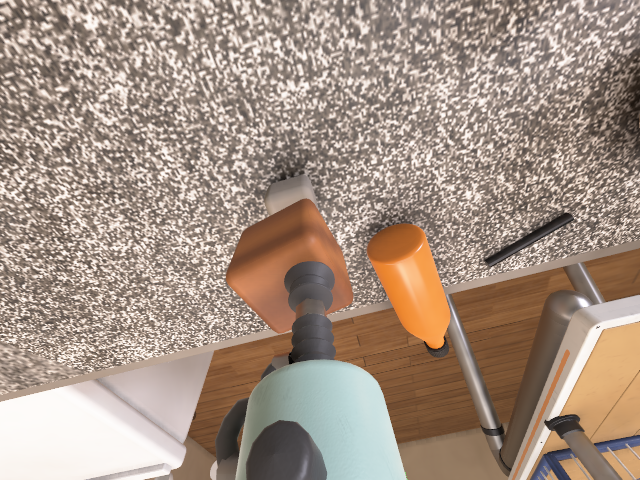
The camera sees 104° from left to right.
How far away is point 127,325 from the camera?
33.8cm

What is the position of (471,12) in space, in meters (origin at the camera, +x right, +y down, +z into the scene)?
(0.117, -0.176, 0.194)

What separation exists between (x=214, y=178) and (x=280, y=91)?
0.10m

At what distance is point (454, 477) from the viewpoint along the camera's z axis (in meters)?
2.46

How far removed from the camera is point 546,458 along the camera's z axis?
497mm

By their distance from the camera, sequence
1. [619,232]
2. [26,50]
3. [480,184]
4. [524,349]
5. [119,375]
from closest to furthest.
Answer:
[26,50] < [480,184] < [619,232] < [119,375] < [524,349]

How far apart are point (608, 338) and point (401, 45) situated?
1.369 feet

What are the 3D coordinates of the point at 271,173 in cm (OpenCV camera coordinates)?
(-4.8, -6.5, 24.7)

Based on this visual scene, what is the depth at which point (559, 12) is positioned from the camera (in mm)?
198

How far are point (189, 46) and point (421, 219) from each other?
10.47 inches

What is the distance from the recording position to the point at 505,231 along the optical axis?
0.30 meters

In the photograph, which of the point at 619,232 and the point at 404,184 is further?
the point at 619,232

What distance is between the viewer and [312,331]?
0.294 feet

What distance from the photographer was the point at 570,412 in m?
0.41

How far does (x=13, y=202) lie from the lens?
0.798ft

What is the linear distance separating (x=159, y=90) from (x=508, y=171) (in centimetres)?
33.8

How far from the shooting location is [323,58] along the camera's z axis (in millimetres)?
202

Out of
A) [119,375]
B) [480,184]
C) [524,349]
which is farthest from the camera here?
[524,349]

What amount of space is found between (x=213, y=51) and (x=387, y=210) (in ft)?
0.69

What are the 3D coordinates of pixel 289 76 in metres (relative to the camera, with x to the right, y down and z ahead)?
(-0.025, -0.134, 0.207)

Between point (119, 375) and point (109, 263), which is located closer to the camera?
point (109, 263)

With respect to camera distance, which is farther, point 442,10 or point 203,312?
point 203,312

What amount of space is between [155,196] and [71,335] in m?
0.26
